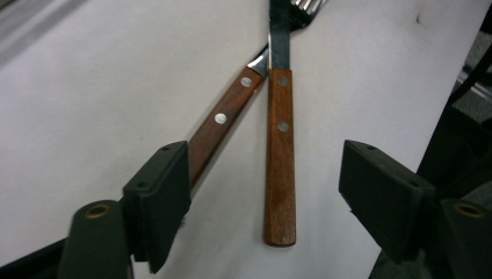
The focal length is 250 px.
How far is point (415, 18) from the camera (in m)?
0.193
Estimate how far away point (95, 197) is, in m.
0.125
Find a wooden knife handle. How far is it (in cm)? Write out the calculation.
Location: (281, 191)
Endpoints: (280, 69), (280, 245)
Apparent size = 245 - 69 = 176 px
Actual size ≈ 9.7 cm
Depth = focal length × actual size / apparent size = 250 × 9.7 / 176 = 13.8 cm
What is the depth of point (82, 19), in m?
0.149
